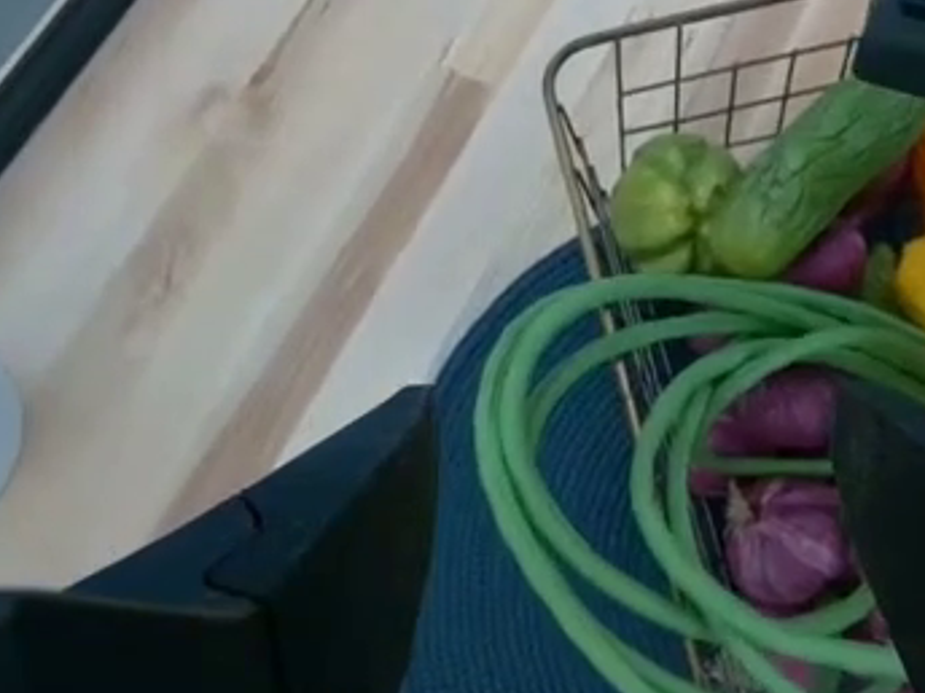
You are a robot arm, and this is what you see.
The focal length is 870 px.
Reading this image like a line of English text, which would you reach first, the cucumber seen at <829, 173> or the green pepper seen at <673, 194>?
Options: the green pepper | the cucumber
the green pepper
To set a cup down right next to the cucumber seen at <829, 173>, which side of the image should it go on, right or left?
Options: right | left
right
